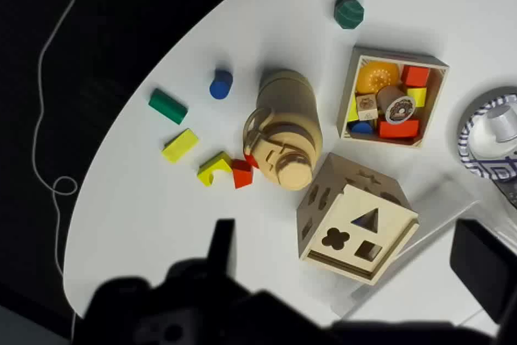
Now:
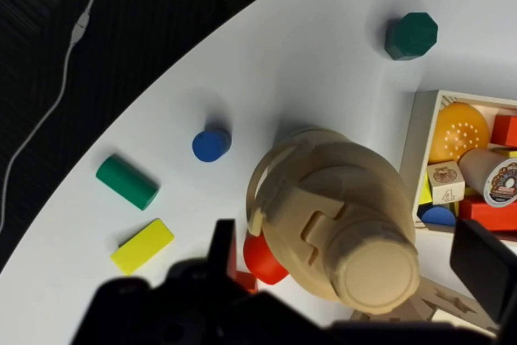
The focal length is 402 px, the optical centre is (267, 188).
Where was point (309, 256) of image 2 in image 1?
[269, 168]
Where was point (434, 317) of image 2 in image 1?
[344, 190]
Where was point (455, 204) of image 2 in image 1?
[373, 121]
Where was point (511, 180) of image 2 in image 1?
[402, 109]
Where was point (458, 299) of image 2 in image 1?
[373, 176]
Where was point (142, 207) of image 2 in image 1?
[178, 122]
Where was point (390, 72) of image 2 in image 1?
[336, 35]
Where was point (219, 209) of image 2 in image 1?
[227, 122]
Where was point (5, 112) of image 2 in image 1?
[28, 10]
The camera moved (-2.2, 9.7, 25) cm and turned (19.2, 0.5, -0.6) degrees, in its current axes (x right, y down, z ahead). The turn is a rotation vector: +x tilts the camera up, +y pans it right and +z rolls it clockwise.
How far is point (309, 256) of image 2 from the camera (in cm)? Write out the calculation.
In image 1: (269, 168)
Lens distortion: small
Corrected for the turn = (269, 168) rotated by (-19.2, -0.5, 0.6) degrees = (265, 306)
Disparity in y = 306 − 256 = 50 px
Pixels from centre = 306 − 188 = 118 px
Depth = (focal length × move down − pixels from centre × move ahead) / disparity = (402 × 9.7 − 118 × 25) / 50 = (3899.4 − 2950) / 50 = 949.4 / 50 = 19.0 cm
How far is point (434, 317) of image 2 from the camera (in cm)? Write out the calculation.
In image 1: (344, 190)
Lens distortion: small
Corrected for the turn = (344, 190) rotated by (-19.2, -0.5, 0.6) degrees = (344, 331)
Disparity in x = 344 − 434 = -90 px
Pixels from centre = 344 − 267 = 77 px
Depth = (focal length × move right − pixels from centre × move ahead) / disparity = (402 × (-2.2) − 77 × 25) / (-90) = (-884.4 − 1925) / (-90) = -2809.4 / (-90) = 31.2 cm
